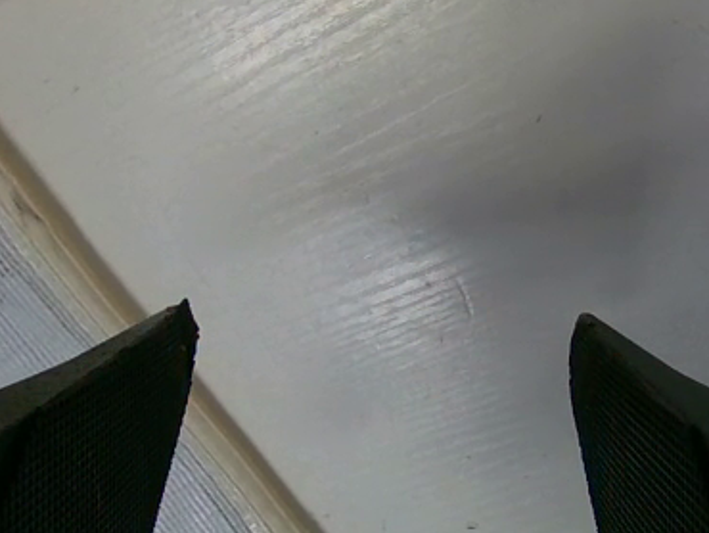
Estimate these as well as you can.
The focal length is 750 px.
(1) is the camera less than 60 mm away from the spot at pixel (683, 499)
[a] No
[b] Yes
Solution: a
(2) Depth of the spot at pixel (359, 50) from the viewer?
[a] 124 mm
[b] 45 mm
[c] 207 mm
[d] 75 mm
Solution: c
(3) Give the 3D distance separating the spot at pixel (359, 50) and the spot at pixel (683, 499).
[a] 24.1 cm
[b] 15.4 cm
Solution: b
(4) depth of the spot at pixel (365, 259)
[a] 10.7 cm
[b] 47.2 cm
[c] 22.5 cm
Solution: c
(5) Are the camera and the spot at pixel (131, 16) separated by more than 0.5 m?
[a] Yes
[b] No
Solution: b
